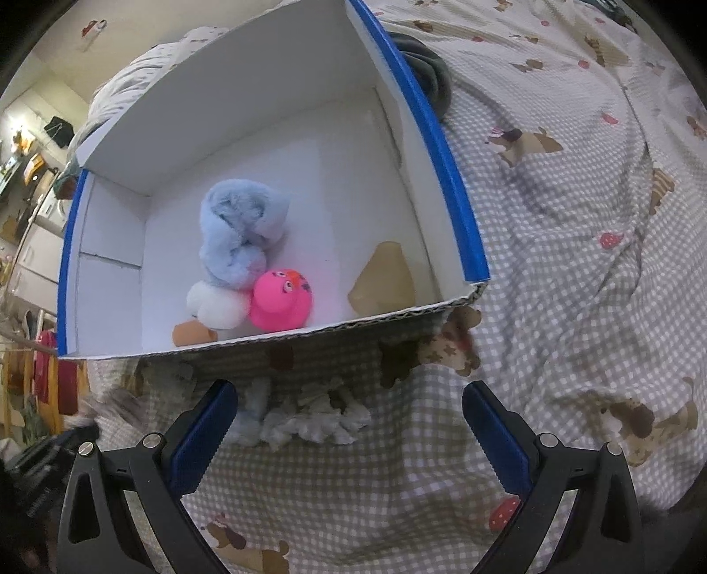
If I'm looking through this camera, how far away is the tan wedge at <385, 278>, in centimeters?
16.6

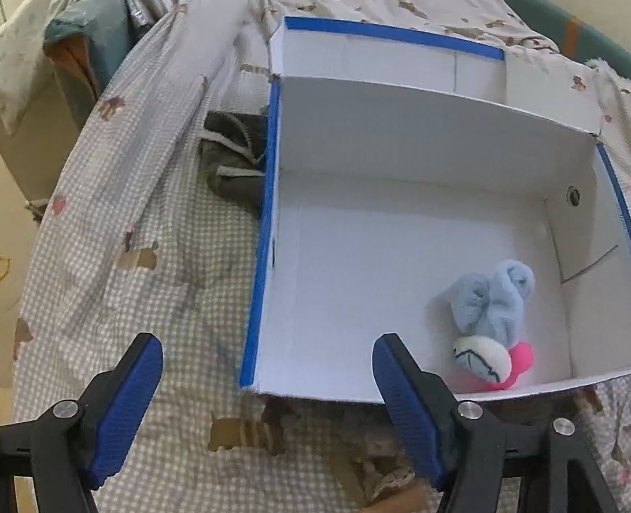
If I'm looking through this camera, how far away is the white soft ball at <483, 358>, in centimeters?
24.5

